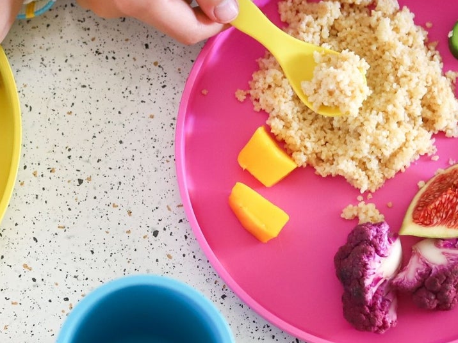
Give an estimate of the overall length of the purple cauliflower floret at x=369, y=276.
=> 1.9in
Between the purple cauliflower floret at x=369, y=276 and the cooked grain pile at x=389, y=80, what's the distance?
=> 3.8in
